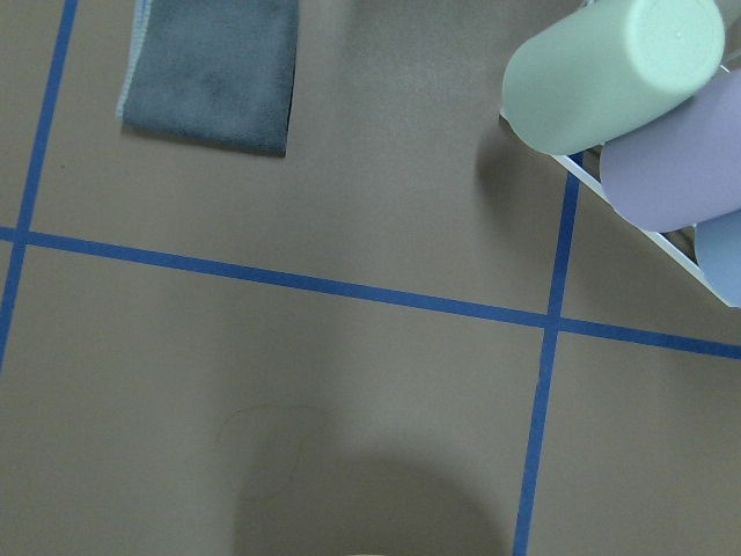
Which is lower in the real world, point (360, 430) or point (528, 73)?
Point (360, 430).

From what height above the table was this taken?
39.3 cm.

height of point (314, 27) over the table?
0.0 cm.

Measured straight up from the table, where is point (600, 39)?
14.5 cm.

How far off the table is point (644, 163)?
9.7 cm.

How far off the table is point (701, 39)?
15.7 cm.

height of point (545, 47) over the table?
10.4 cm.

